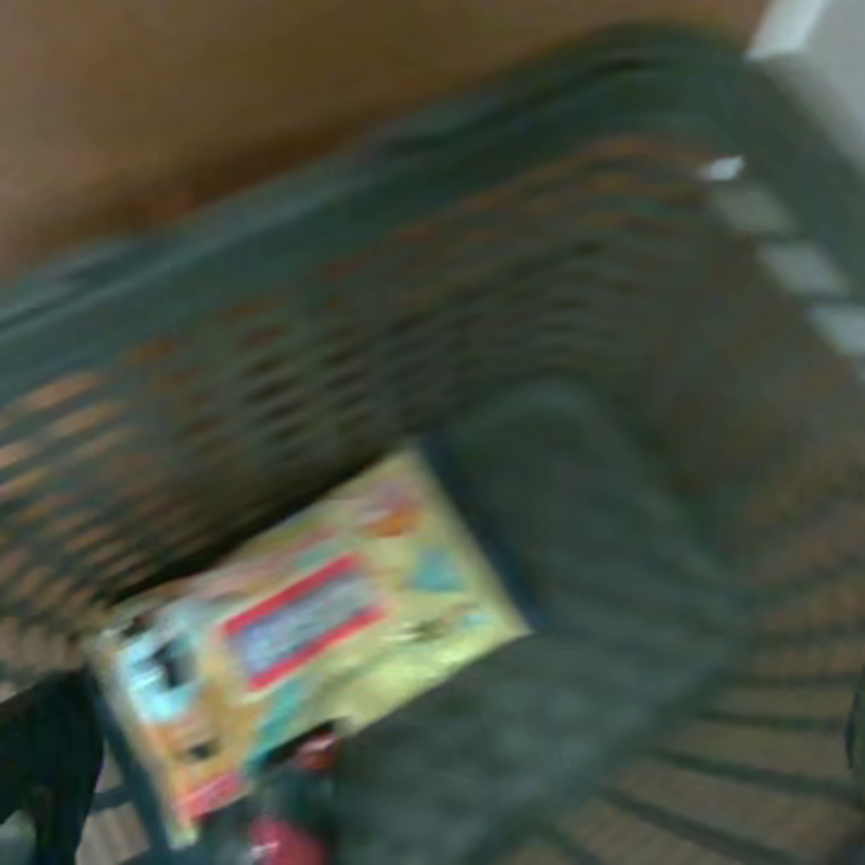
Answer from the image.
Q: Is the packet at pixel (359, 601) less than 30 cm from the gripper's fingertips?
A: no
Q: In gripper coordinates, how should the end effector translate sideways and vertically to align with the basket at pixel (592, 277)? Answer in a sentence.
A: You'd move 5.9 cm to the right and 3.7 cm down.
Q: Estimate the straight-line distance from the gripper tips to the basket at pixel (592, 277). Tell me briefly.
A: roughly 35.1 cm
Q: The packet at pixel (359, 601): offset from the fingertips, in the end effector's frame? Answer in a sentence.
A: The fingertips will meet the packet at pixel (359, 601) after a gripper-frame move of 7.0 cm to the left, 21.0 cm down and 28.7 cm forward.
